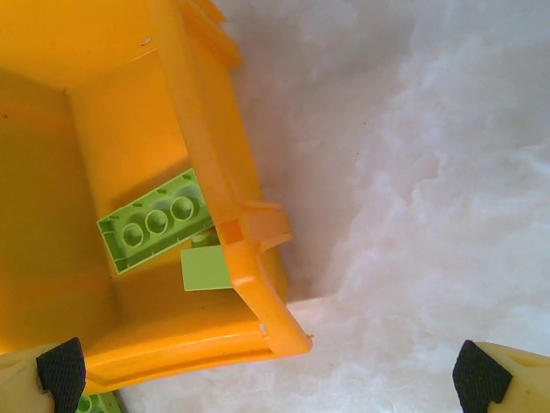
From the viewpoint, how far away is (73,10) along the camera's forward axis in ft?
0.551

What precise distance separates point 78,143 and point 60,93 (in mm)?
30

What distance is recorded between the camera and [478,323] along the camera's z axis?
17.5cm

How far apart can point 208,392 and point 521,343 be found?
6.10 inches

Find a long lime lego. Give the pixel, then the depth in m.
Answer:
[153,221], 0.205 m

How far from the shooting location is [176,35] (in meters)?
0.129

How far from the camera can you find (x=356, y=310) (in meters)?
0.189

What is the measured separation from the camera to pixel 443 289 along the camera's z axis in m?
0.179

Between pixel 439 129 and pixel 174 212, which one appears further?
pixel 174 212

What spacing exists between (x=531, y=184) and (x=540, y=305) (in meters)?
0.052

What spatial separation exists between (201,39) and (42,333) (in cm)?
14.3

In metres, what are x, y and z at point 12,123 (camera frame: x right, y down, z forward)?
(-0.128, -0.041, 0.187)

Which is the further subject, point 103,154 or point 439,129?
point 103,154

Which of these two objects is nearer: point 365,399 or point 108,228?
point 365,399

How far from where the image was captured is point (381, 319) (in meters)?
0.186

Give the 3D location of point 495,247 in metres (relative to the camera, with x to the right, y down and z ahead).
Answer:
(0.097, 0.018, 0.173)

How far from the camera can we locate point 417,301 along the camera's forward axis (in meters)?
0.182

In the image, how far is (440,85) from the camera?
179 mm
